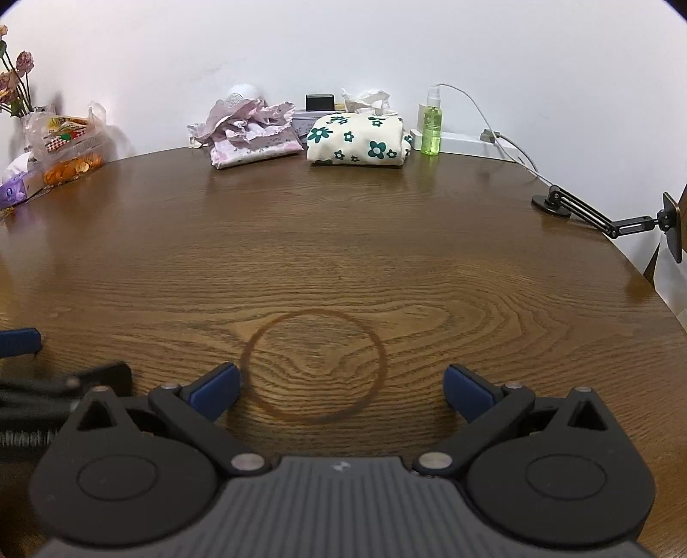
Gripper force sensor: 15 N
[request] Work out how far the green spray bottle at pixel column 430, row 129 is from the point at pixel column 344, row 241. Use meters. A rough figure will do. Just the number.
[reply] 0.35
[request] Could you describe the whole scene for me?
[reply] A gripper with blue-padded fingers faces a brown wood-grain table whose middle is clear apart from a faint ring mark. Along the back, by a pale wall, are a crumpled pinkish bundle, a folded flowered bundle and a bottle of green liquid. Dried-looking flowers and a clear plastic bag sit at the left, and a black jointed arm stands at the right.
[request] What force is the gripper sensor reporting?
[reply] 15 N
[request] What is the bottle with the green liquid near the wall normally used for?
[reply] Spraying liquid
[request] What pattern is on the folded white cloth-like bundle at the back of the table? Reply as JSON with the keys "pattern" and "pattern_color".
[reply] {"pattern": "flowers", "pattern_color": "dark green"}
